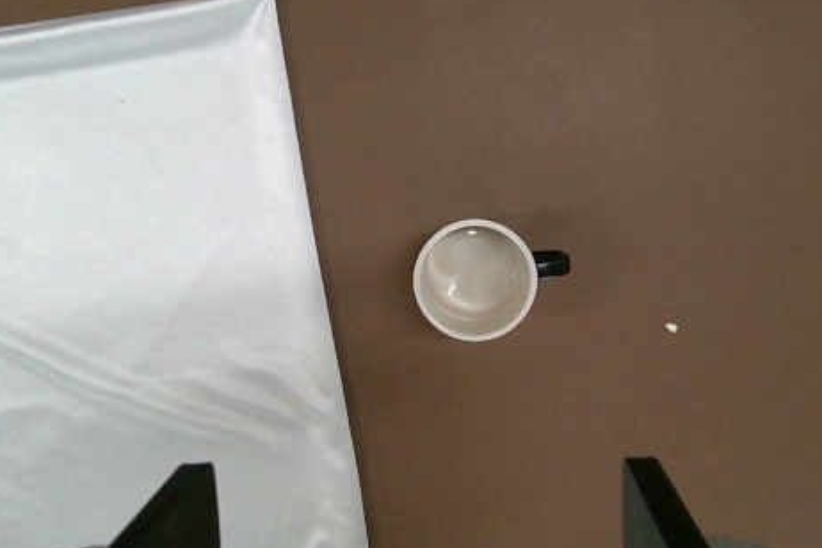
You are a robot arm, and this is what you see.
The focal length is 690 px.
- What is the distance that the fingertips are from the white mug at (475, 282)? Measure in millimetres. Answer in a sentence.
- The white mug at (475, 282) is located 450 mm from the end effector's fingertips.
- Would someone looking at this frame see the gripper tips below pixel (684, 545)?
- No.
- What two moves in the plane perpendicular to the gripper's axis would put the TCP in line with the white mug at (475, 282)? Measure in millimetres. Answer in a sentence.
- To line the gripper up with the white mug at (475, 282) in its own frame, it should move 23 mm to the right and 47 mm down.
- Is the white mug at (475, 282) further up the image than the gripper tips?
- Yes.
